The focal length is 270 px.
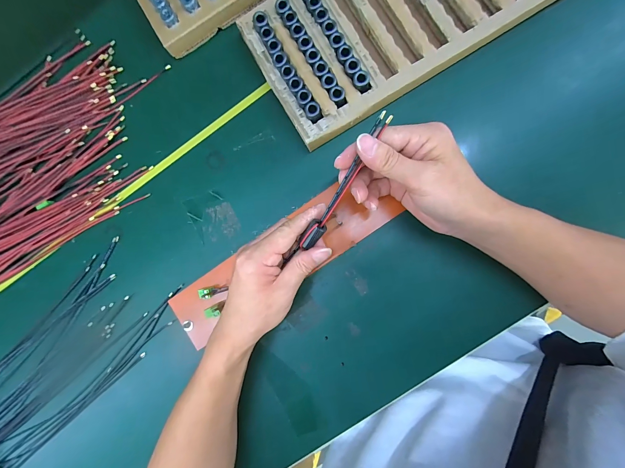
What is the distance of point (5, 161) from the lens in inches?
14.51

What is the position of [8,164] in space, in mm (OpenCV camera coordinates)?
(-408, -94, 370)

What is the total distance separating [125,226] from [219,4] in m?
0.298

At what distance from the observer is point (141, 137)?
360 mm

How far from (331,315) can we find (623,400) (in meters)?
0.240

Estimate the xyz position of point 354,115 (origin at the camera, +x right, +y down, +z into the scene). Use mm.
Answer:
(47, -134, 309)

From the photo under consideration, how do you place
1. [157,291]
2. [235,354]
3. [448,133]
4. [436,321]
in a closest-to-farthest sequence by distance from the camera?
[448,133] → [235,354] → [436,321] → [157,291]

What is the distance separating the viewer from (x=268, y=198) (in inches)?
13.35

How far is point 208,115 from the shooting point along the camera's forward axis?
0.351 metres

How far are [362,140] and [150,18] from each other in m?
0.320

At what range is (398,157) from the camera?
230 mm

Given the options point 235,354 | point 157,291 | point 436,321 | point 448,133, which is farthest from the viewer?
point 157,291

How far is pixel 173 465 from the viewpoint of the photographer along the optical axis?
0.266 meters

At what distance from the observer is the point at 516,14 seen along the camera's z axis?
11.62 inches

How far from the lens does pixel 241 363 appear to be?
0.912 ft

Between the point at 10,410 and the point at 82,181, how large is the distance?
32.8 cm

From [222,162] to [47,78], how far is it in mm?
274

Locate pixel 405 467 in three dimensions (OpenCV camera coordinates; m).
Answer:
(0.082, 0.206, 0.242)

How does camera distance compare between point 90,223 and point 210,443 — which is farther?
point 90,223

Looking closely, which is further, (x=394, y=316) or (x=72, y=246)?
(x=72, y=246)

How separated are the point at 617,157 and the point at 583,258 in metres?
0.267

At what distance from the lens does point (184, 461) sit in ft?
0.871
